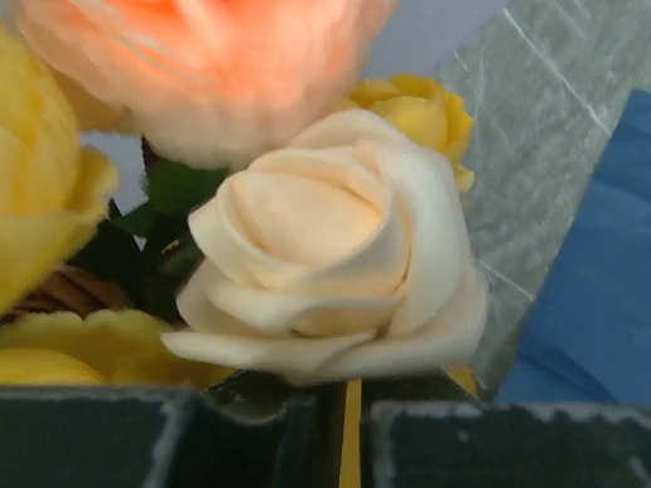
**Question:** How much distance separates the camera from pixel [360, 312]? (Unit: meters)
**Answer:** 0.095

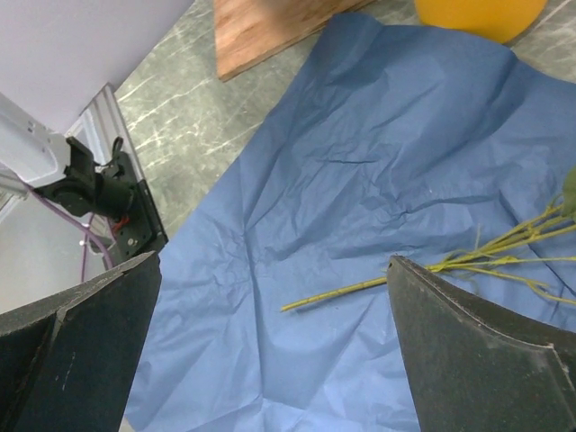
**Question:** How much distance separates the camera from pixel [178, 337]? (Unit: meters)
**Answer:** 0.468

